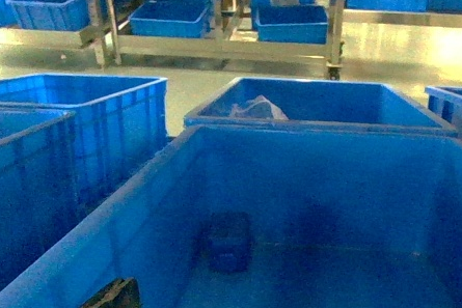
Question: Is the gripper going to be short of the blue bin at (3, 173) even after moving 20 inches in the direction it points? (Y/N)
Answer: N

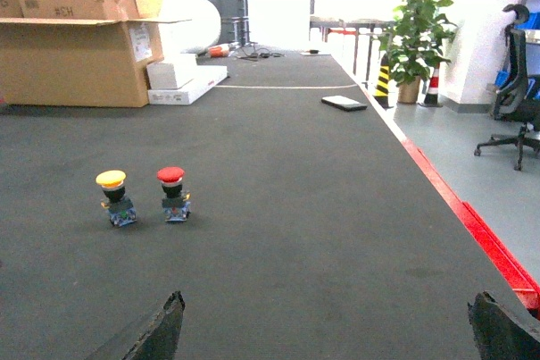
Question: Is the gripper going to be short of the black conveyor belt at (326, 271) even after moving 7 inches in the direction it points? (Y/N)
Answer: Y

